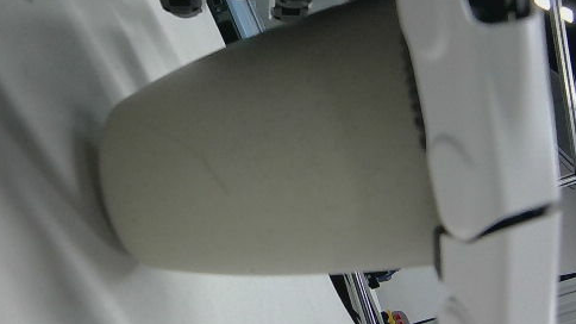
### I'd like to know the width of the beige cup @ (262, 170). Report lengths in cm. A rough figure will do. Just the number.
5

### Find the distance between the beige cup @ (262, 170) and the camera. Report lengths in cm. A rough figure will do. Just the number.
11

